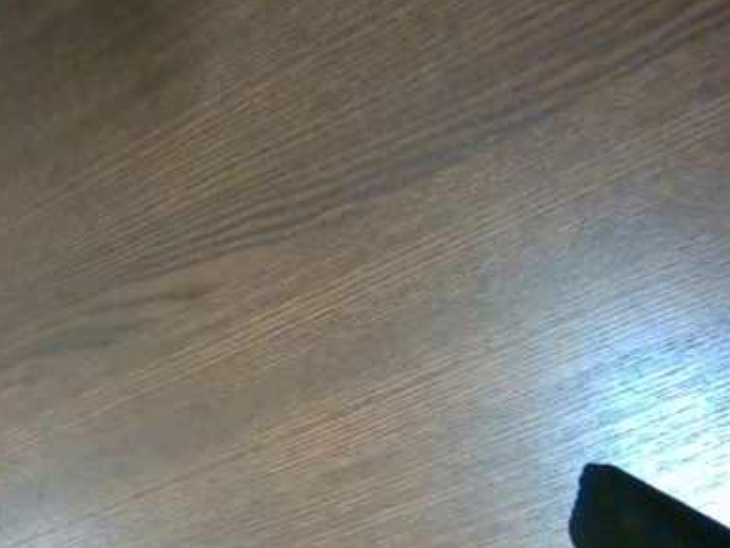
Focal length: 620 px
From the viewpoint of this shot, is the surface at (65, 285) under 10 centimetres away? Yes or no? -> No.
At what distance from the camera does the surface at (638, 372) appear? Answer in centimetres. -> Depth: 26.7 centimetres.
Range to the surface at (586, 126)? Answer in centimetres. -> It's about 24.9 centimetres away.
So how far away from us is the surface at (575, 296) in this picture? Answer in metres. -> It's 0.262 metres away.
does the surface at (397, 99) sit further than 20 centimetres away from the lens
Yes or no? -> Yes.
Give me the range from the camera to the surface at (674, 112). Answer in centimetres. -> Close to 24.8 centimetres.
